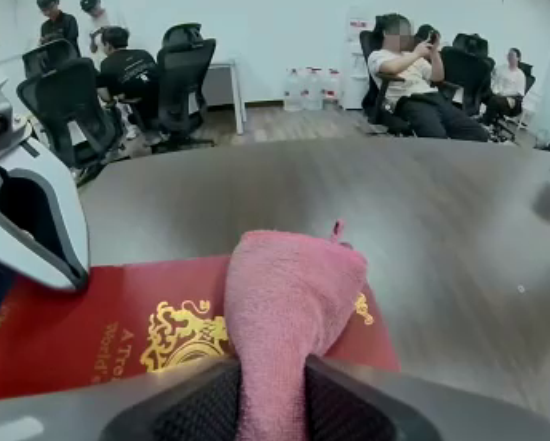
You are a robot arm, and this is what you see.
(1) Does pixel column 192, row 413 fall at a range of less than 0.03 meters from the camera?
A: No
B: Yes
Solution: A
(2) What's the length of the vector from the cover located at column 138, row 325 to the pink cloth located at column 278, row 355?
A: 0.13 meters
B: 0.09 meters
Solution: B
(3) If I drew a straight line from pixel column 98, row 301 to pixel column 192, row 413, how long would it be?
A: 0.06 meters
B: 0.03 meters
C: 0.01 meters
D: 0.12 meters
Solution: D
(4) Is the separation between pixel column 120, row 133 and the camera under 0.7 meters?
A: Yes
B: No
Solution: B
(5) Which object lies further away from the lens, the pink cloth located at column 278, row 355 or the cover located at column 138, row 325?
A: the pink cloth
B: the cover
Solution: B
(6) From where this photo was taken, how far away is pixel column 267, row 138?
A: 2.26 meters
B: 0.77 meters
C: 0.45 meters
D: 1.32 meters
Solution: A
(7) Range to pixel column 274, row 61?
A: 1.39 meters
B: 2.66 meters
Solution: B
